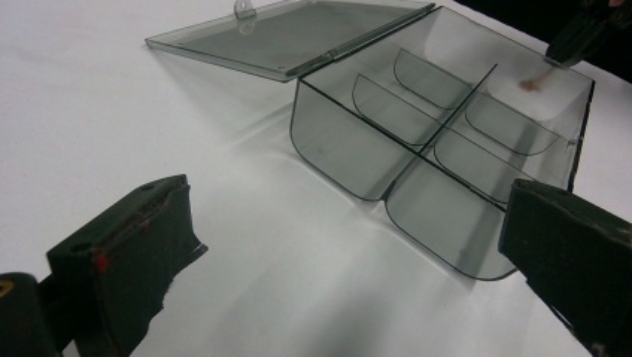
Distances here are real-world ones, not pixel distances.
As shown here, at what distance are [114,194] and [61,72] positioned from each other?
9.8cm

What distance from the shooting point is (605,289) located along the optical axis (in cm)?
6.2

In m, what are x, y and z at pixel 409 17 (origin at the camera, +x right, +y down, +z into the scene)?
(0.064, -0.111, 0.220)

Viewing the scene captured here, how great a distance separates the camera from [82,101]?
0.171 metres

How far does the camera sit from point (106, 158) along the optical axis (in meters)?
0.151

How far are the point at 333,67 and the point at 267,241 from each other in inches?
3.63

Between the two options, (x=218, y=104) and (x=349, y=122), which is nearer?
(x=349, y=122)

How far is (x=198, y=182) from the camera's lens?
15.4 cm

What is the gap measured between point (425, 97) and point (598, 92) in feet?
0.722

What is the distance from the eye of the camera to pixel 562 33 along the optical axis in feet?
0.880

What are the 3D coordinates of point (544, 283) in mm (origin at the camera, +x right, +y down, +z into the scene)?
(55, 25, 77)

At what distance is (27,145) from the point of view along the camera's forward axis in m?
0.147

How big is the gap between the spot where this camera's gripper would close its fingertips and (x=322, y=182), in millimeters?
57

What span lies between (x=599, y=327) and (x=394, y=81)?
0.694 ft

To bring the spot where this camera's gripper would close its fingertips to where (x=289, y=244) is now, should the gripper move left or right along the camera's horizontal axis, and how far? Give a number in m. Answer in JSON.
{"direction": "left", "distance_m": 0.021}

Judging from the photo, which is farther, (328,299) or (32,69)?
(32,69)

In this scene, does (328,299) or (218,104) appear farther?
(218,104)

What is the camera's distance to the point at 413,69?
26.7 cm

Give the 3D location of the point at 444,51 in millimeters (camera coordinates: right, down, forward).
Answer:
(108, -107, 270)

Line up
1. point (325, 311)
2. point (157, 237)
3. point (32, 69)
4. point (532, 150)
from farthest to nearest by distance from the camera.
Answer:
point (532, 150), point (32, 69), point (325, 311), point (157, 237)

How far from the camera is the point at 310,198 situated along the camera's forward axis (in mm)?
161

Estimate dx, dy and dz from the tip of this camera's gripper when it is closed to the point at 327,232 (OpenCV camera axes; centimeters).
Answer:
(-0.5, 1.8, 3.6)

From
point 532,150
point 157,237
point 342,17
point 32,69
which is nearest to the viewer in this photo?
point 157,237

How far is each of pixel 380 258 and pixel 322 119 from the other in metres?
0.069

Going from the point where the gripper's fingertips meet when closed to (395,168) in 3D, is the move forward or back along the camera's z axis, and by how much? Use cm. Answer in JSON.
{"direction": "forward", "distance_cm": 2.6}

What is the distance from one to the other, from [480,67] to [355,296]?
22.2 centimetres

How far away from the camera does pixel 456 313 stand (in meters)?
0.137
